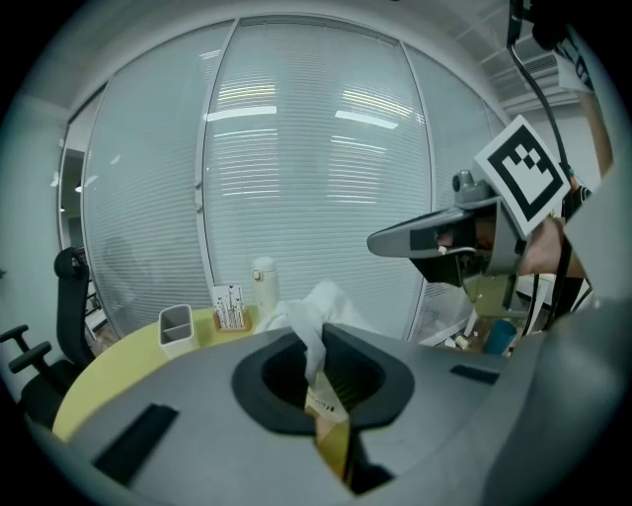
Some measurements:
distance camera point column 248, row 244
(in cm) Format: JSON -> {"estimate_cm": 53.1}
How far is point column 355, row 199 from where the picture was taken? (in cm) Format: JSON -> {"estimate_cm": 56.3}
What's the depth to point column 308, row 151? (in cm) Format: JSON -> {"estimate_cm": 49.3}
